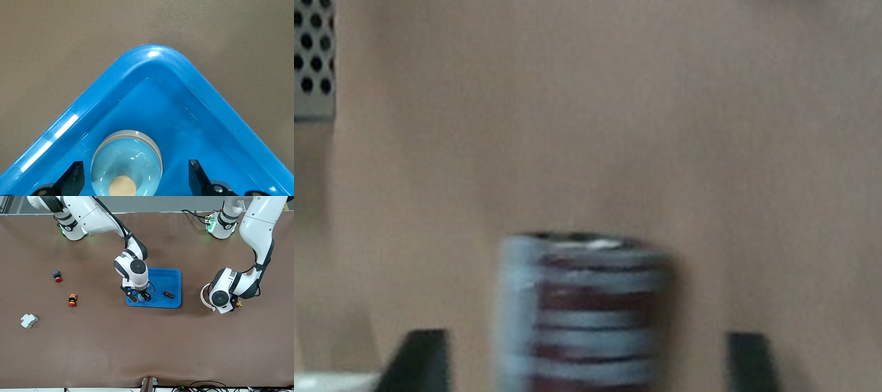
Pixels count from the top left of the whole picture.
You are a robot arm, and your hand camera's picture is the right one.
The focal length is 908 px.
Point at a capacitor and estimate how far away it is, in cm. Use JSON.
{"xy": [579, 367], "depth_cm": 16.5}
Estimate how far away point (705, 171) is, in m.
0.18
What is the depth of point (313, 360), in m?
0.22
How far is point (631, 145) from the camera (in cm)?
18.6
